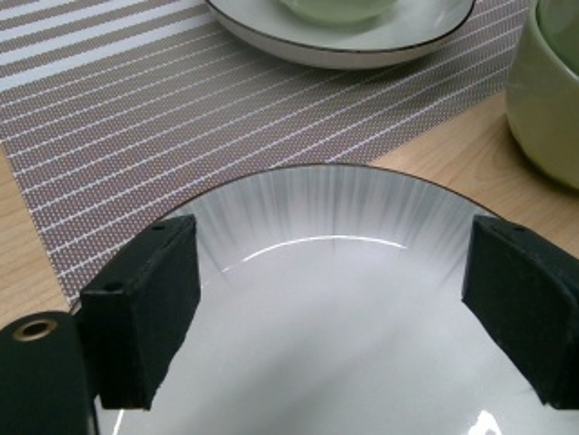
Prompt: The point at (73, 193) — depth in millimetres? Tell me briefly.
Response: Depth: 188 mm.

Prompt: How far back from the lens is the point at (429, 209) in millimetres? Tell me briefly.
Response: That's 153 mm.

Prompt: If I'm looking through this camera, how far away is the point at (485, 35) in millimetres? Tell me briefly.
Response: 274 mm or so.

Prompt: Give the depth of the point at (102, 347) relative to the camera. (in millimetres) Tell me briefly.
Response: The camera is 67 mm from the point at (102, 347).

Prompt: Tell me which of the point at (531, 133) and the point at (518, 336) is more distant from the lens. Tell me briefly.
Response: The more distant is the point at (531, 133).

